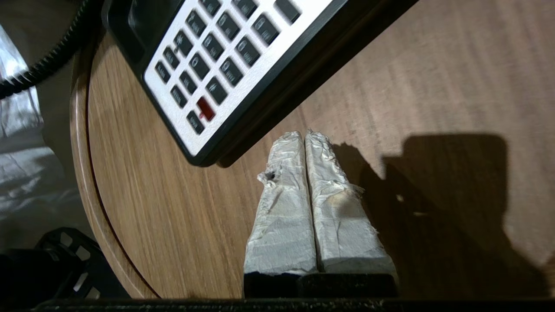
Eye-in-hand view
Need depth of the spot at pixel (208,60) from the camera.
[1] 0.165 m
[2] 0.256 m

1

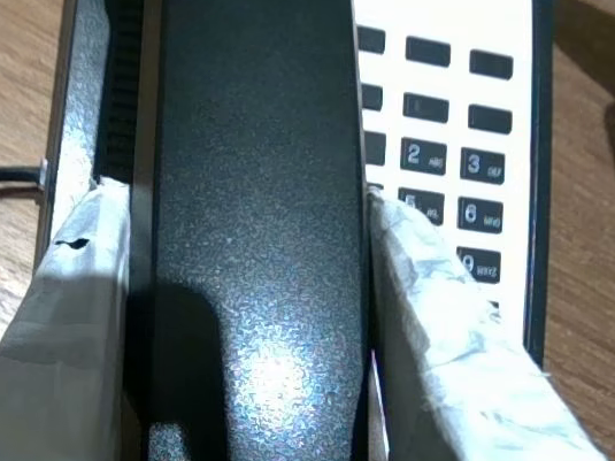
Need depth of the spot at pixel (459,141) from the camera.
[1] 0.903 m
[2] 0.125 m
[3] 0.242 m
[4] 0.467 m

3

